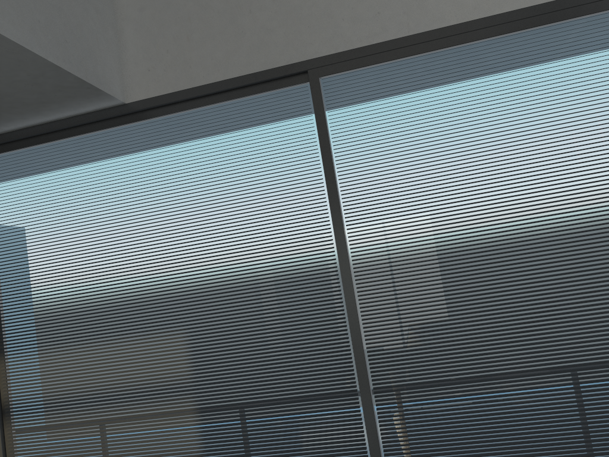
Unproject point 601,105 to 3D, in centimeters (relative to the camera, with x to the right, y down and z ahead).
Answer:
(129, -53, 229)

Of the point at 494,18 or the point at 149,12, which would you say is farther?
the point at 149,12

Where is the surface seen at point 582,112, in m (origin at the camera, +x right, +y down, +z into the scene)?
(1.21, -0.50, 2.30)

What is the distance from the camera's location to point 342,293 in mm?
2491

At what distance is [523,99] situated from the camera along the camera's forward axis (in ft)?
7.73

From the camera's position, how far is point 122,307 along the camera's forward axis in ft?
8.92

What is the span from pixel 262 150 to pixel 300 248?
0.52 m

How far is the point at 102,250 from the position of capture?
2.74 meters

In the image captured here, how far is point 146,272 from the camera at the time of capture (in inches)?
105

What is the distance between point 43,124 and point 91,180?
0.42m

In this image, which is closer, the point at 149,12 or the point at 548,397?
the point at 548,397

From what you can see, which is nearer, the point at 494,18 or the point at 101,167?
the point at 494,18

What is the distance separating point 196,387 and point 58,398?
2.47 feet

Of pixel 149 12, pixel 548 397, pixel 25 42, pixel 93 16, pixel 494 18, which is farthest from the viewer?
pixel 149 12

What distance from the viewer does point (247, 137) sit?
8.66 feet

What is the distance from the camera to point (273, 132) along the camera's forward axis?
261cm

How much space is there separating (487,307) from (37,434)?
2347 millimetres

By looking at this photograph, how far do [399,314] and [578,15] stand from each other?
155cm

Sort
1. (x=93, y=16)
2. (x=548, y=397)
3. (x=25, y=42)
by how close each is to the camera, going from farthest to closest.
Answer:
1. (x=93, y=16)
2. (x=548, y=397)
3. (x=25, y=42)

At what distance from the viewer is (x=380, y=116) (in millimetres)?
2482

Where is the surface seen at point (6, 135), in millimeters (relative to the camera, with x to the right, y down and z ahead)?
(-1640, -512, 2900)

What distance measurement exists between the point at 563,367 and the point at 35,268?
2.65 m

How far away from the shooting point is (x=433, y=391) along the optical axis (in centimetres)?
235
